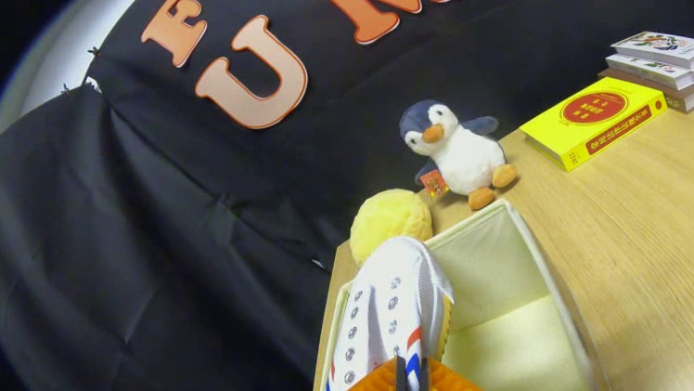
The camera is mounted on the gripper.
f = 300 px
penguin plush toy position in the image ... (456,149)
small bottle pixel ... Not in the image.
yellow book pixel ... (595,121)
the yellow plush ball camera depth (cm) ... 48.9
